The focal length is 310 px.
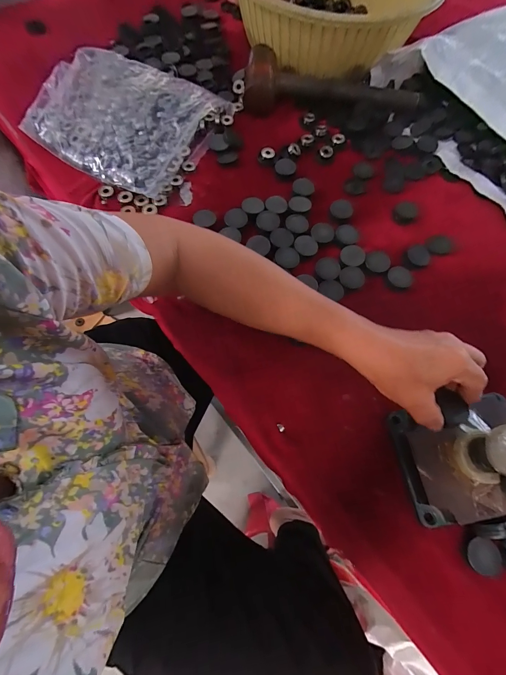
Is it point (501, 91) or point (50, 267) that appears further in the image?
point (501, 91)

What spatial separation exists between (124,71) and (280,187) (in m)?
0.35

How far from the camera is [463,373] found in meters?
0.26

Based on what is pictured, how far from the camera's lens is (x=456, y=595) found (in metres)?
0.29

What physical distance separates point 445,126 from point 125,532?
71.4 centimetres

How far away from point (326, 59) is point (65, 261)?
1.757 feet

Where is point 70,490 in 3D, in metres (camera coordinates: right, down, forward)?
(-0.138, 0.116, 0.234)

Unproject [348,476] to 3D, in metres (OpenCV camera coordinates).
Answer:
(0.106, 0.154, 0.341)

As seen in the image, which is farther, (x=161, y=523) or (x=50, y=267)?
(x=161, y=523)

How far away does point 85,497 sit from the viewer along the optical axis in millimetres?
242

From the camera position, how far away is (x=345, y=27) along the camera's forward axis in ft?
1.43

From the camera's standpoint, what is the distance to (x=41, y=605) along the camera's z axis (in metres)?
0.20

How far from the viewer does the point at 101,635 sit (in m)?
0.21

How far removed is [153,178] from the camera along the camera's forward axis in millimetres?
455

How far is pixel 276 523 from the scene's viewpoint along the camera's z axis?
28.01 inches

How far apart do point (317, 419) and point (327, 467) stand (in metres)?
0.05

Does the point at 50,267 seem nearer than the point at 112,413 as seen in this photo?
Yes

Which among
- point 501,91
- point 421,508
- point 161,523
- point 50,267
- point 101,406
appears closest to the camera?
point 50,267

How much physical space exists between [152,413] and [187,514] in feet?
0.50

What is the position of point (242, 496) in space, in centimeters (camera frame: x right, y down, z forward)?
(-3.1, 48.0, 93.3)

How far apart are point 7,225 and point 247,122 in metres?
0.47

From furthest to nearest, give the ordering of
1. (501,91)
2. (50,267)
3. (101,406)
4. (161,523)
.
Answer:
(501,91) → (161,523) → (101,406) → (50,267)

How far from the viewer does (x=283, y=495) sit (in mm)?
780
